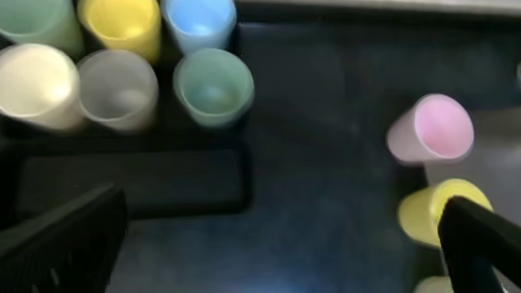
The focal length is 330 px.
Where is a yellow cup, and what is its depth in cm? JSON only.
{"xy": [117, 5], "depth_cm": 35.4}
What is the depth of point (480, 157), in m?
0.48
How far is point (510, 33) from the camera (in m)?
0.56
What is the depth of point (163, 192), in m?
0.38
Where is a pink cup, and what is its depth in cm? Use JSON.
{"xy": [431, 133], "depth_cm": 40.1}
